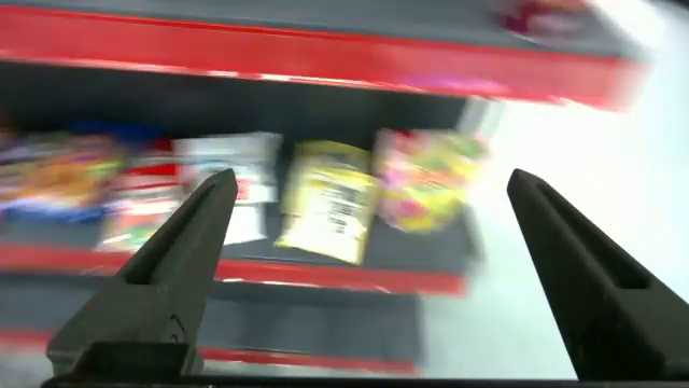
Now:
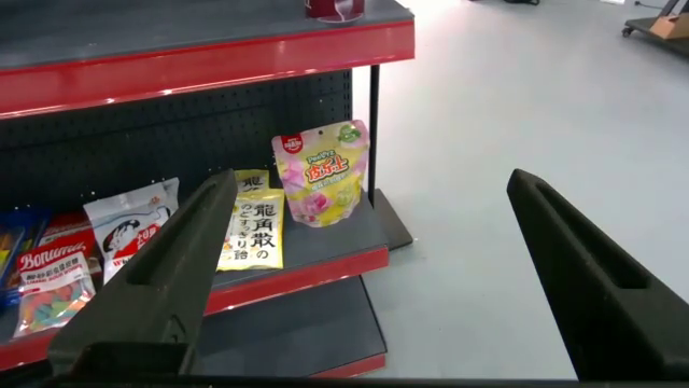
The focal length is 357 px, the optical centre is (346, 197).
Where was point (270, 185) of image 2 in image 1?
[366, 170]
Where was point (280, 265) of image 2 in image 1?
[351, 259]
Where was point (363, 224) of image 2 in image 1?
[447, 243]
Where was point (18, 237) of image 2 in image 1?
[127, 152]
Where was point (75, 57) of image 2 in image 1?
[241, 25]
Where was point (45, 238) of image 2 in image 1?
[151, 160]
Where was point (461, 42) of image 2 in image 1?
hidden
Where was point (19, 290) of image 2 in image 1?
[120, 202]
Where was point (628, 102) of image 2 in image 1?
out of view
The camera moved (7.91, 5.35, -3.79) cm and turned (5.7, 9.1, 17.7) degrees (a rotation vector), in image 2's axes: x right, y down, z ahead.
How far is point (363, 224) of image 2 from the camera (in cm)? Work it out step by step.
Match in image 1: (447, 243)
Lens distortion: small
Corrected for the turn = (447, 243) rotated by (-5.7, -9.1, -17.7) degrees = (404, 253)
Disparity in x = 404 - 363 = 41 px
Pixels from centre = 404 - 346 = 58 px
Depth = (focal length * move right - pixels from centre * move ahead) / disparity = (357 * 7.91 - 58 * (-3.79)) / 41 = (2823.87 - (-219.82)) / 41 = 3043.69 / 41 = 74.2 cm
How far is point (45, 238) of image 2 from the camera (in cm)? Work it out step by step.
Match in image 1: (151, 160)
Lens distortion: small
Corrected for the turn = (151, 160) rotated by (-5.7, -9.1, -17.7) degrees = (73, 270)
Disparity in y = 270 - 238 = 32 px
Pixels from centre = 270 - 197 = 73 px
Depth = (focal length * move down - pixels from centre * move ahead) / disparity = (357 * 5.35 - 73 * (-3.79)) / 32 = (1909.95 - (-276.67)) / 32 = 2186.62 / 32 = 68.3 cm
